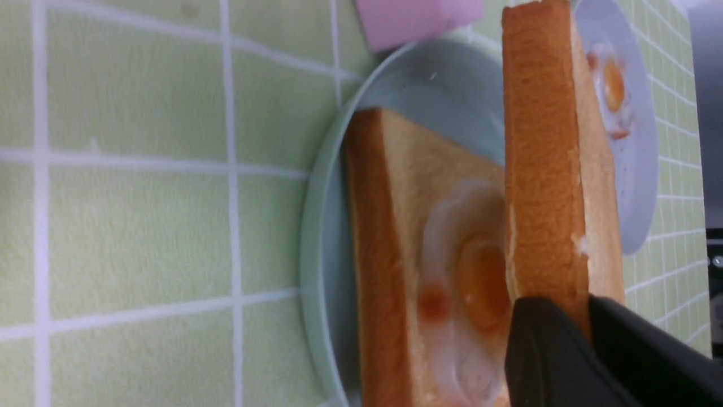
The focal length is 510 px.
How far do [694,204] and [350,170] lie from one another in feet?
1.888

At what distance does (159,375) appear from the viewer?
0.131 metres

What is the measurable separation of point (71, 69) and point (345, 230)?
0.093 metres

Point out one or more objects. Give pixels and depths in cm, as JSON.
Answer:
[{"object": "held slice", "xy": [542, 170], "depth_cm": 11.0}, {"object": "plate", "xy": [319, 225], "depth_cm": 16.2}, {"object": "egg", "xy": [471, 272], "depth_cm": 18.2}]

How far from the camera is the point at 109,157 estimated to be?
0.128 m

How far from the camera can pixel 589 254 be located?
0.108 metres

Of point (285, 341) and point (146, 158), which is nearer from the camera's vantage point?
point (146, 158)

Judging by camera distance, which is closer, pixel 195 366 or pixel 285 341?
pixel 195 366

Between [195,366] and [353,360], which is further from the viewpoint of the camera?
[353,360]

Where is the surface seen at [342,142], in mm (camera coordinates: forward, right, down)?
(179, -8, -24)

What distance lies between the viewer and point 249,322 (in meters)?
0.152

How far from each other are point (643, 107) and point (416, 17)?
0.317 meters

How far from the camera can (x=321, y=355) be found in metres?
0.164

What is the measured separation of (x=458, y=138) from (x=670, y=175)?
39.4 centimetres

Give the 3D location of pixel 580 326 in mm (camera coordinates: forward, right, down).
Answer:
(105, 45, 24)

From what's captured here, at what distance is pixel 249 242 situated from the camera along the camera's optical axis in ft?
0.507

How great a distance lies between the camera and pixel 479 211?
194 millimetres

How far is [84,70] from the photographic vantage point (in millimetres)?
126
